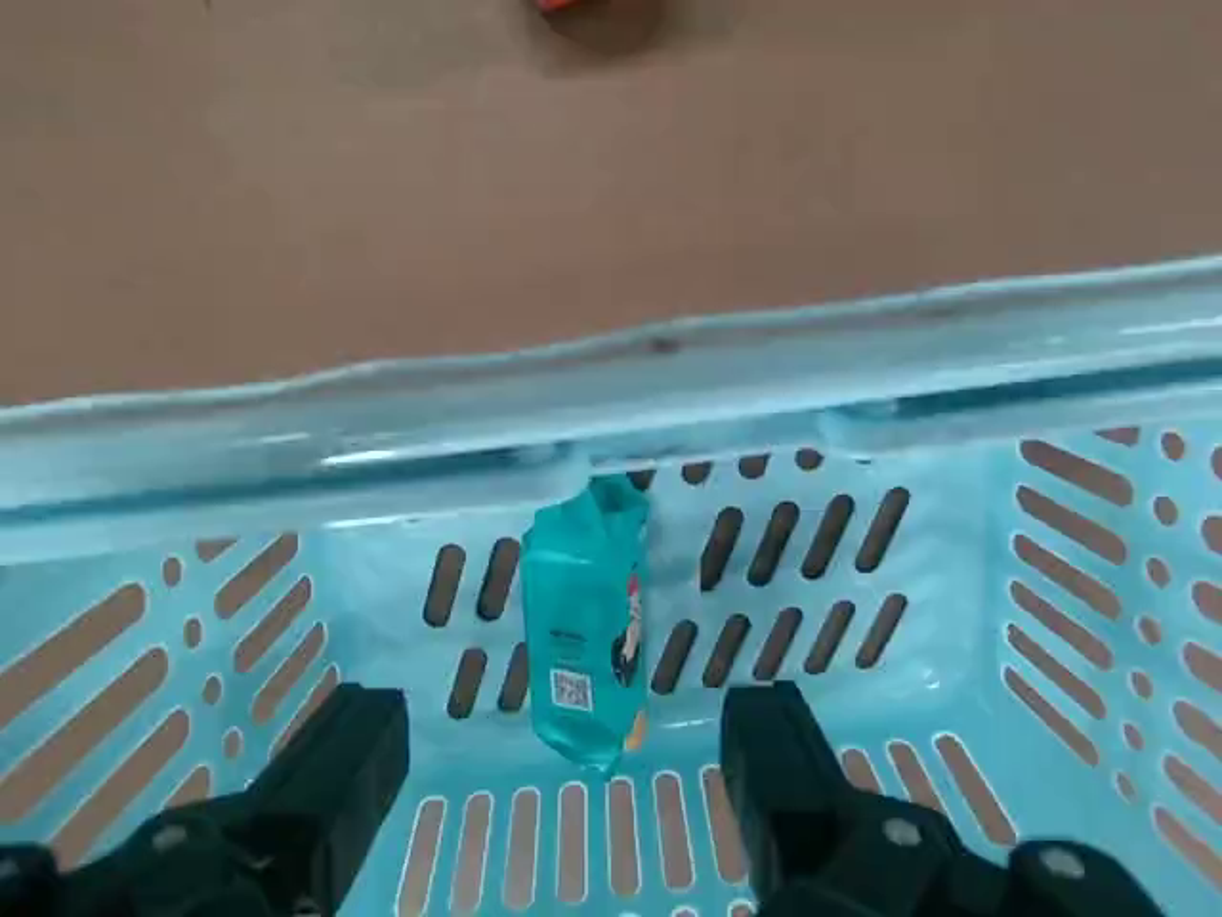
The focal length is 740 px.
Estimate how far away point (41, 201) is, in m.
0.242
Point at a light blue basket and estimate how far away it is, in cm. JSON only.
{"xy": [986, 593], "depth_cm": 29.5}
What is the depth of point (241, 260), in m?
0.251
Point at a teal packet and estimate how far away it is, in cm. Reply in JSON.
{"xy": [583, 545], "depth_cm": 24.3}
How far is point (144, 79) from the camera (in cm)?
23.2
